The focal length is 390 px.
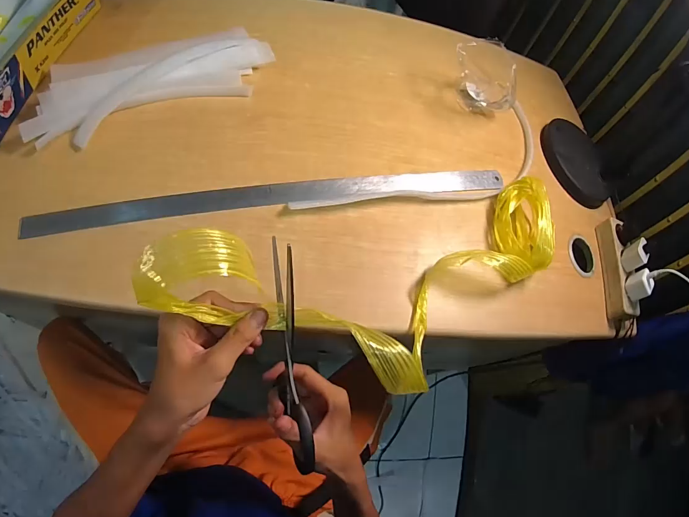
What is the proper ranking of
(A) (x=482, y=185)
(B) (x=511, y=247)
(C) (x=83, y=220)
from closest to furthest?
(C) (x=83, y=220), (B) (x=511, y=247), (A) (x=482, y=185)

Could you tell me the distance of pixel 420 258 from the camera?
445 mm

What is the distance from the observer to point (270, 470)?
491 mm

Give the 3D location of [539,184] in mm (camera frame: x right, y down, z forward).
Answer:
(269, -96, 465)

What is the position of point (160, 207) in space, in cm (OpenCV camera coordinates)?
(-20.1, -5.8, 38.7)

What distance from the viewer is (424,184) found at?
0.481m

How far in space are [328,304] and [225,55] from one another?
0.354 meters

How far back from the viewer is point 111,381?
1.731ft

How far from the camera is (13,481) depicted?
2.251 ft

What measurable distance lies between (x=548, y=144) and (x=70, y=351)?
2.980 feet

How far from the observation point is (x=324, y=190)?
44.1cm

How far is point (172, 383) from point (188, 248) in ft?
0.351

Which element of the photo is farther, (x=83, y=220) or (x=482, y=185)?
(x=482, y=185)

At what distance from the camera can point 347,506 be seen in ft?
1.116

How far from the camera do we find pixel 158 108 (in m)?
0.428

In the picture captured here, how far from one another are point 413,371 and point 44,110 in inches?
20.64

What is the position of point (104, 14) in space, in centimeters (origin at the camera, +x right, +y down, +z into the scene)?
(-38.5, -44.1, 47.6)

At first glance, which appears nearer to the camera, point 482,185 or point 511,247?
point 511,247

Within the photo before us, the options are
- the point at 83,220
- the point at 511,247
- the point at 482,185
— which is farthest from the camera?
the point at 482,185

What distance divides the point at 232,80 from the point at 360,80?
0.614 ft

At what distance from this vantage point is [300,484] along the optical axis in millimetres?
484

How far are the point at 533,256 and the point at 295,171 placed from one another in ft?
1.018

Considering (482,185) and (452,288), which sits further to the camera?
(482,185)
